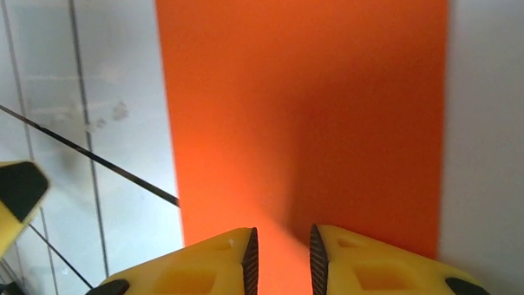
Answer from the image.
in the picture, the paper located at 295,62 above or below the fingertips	above
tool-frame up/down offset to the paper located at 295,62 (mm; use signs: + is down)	-46
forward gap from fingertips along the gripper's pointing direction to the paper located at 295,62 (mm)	17
